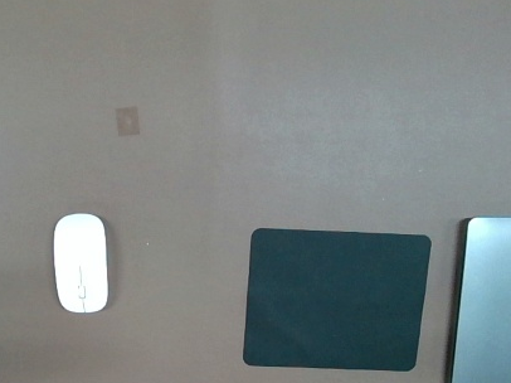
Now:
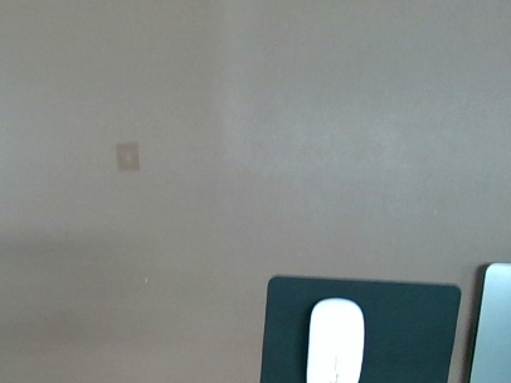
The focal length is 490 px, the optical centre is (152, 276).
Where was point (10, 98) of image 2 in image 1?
[9, 65]
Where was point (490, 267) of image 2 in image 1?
[471, 221]
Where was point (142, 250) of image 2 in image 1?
[144, 214]
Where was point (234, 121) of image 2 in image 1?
[231, 85]
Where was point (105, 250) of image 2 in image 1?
[106, 215]
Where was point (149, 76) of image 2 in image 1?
[147, 42]
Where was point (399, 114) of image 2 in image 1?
[385, 77]
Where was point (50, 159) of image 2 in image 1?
[50, 125]
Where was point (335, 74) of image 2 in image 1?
[325, 40]
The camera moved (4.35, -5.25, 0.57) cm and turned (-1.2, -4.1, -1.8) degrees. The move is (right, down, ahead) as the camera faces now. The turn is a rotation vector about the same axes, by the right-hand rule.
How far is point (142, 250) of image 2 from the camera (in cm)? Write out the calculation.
Same point in image 1: (144, 214)
Lens distortion: small
Without the rotation = (144, 214) rotated by (1.2, 4.1, 1.8) degrees = (181, 204)
Disparity in y = 204 - 250 = -46 px
Pixels from centre = 204 - 276 = -72 px
Depth = (focal length × move down - pixels from centre × move ahead) / disparity = (490 × (-5.25) - (-72) × 0.57) / (-46) = (-2572.5 - (-41.04)) / (-46) = -2531.46 / (-46) = 55.0 cm
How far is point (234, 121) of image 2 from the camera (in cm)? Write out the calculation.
Same point in image 1: (231, 85)
Lens distortion: small
Without the rotation = (231, 85) rotated by (1.2, 4.1, 1.8) degrees = (275, 73)
Disparity in y = 73 - 121 = -48 px
Pixels from centre = 73 - 276 = -203 px
Depth = (focal length × move down - pixels from centre × move ahead) / disparity = (490 × (-5.25) - (-203) × 0.57) / (-48) = (-2572.5 - (-115.71)) / (-48) = -2456.79 / (-48) = 51.2 cm
